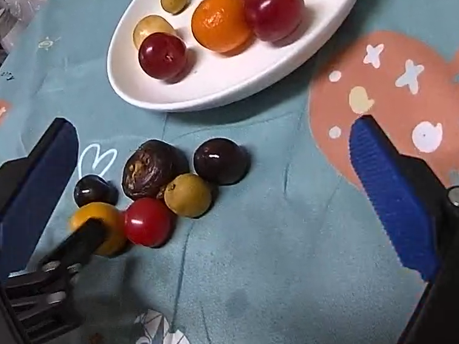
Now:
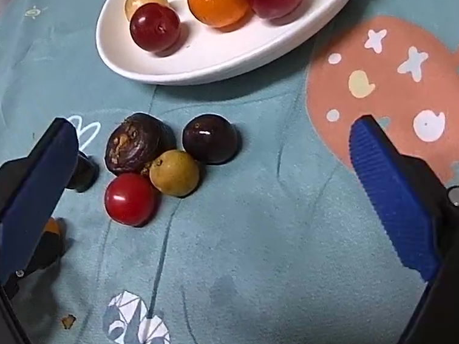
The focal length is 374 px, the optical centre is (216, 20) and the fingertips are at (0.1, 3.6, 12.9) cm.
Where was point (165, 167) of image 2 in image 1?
[178, 190]
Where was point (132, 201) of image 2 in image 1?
[149, 224]
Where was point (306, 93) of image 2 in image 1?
[309, 111]
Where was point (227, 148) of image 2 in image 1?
[237, 170]
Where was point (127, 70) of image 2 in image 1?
[139, 99]
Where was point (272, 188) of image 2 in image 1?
[280, 205]
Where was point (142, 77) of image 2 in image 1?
[153, 105]
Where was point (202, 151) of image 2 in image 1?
[213, 174]
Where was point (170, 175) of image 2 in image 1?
[183, 198]
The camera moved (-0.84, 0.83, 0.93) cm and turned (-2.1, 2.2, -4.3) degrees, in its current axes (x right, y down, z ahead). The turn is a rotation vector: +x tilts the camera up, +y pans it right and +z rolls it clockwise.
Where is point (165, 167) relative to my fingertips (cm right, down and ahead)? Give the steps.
Same point in image 1: (178, 190)
Lens distortion: significant, but it mostly cancels in the depth
Corrected for the turn = (178, 190) rotated by (2.1, -2.2, 4.3) degrees = (152, 171)
Parallax in x = 152 - 165 = -13 px
Pixels from centre = 152 - 216 = -64 px
Depth = (focal length * move right - pixels from centre * move ahead) / parallax = (374 * (-0.84) - (-64) * 0.93) / (-13) = (-314.16 - (-59.52)) / (-13) = -254.64 / (-13) = 19.6 cm
Right of the camera: about -2.8 cm
Down from the camera: about 8.2 cm
From the fingertips = (right, down, depth) - fingertips = (-2.8, 8.2, 19.6) - (0.1, 3.6, 12.9) = (-2.9, 4.6, 6.7) cm
Would the fingertips close on that exact spot? no
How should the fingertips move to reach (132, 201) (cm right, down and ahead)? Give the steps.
Same point in image 1: (149, 224)
Lens distortion: too large to triangulate
Depth by eye: about 18.2 cm
Right of the camera: about -4.5 cm
Down from the camera: about 9.9 cm
From the fingertips = (right, down, depth) - fingertips = (-4.5, 9.9, 18.2) - (0.1, 3.6, 12.9) = (-4.6, 6.3, 5.3) cm
Would the fingertips close on that exact spot? no
